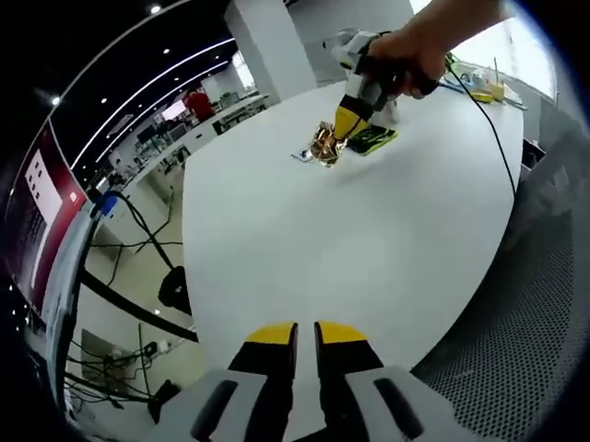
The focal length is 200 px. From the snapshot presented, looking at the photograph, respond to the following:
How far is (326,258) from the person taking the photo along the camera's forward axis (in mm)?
210

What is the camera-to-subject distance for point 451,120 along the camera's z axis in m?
0.333

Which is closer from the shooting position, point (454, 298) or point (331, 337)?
point (331, 337)

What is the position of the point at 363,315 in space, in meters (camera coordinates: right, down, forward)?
(0.053, 0.074, 0.158)

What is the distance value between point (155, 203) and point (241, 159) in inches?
95.69

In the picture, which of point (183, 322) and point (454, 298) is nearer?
point (454, 298)

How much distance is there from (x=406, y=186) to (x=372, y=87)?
14.2 centimetres

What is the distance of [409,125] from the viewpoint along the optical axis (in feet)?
1.161

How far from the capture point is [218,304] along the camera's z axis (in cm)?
21.3

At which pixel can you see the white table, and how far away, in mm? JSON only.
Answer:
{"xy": [304, 239], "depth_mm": 237}

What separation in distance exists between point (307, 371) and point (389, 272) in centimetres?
12.1

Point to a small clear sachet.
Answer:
(302, 155)

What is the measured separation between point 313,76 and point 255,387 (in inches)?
129.01

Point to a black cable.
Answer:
[499, 143]

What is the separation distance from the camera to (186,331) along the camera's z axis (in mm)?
503

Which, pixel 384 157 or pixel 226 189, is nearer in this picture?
pixel 384 157

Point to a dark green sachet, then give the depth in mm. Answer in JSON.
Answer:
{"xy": [371, 138], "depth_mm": 345}

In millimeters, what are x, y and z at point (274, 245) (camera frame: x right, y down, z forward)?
(-38, 16, 247)

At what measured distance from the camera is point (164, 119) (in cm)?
327.8

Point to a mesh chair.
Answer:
(516,350)

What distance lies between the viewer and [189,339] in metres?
0.502

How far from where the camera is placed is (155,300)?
1339 millimetres

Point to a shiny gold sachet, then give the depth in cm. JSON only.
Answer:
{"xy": [323, 145], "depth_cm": 25.8}
